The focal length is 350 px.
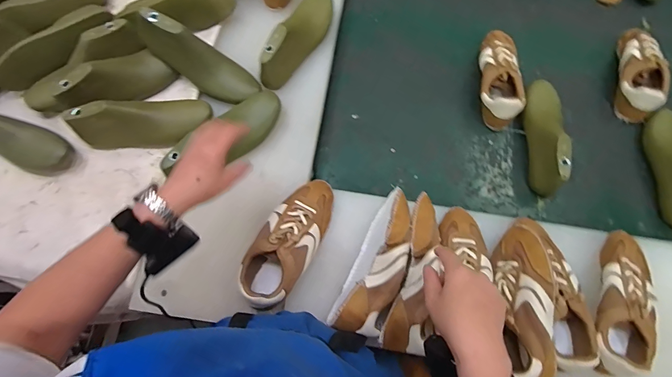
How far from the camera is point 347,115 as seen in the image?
0.72 m

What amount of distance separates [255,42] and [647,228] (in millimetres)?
846

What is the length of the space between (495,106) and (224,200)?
53.0 centimetres

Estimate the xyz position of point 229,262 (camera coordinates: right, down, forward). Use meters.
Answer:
(-0.185, 0.128, 0.614)

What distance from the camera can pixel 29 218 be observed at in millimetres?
595

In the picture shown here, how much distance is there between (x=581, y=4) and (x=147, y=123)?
0.98 meters

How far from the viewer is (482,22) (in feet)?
2.65

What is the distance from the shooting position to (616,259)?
54.7 centimetres

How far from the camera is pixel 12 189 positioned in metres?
0.61

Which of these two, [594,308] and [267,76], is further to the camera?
[267,76]

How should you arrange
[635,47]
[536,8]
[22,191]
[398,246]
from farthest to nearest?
[536,8]
[635,47]
[22,191]
[398,246]

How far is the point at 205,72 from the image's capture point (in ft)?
2.09

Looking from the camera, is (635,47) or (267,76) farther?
(635,47)

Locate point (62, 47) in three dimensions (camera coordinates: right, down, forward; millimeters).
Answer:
(-523, -269, 679)

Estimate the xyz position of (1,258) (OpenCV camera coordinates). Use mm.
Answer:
(-548, 114, 580)

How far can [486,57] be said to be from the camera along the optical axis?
0.71 metres

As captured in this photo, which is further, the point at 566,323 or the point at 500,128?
the point at 500,128

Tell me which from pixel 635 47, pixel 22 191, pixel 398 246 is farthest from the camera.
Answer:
pixel 635 47

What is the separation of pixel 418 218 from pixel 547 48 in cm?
56.5

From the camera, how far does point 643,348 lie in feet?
1.68

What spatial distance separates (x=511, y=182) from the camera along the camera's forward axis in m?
0.68

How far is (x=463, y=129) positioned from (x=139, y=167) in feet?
2.03

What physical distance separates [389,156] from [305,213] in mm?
229
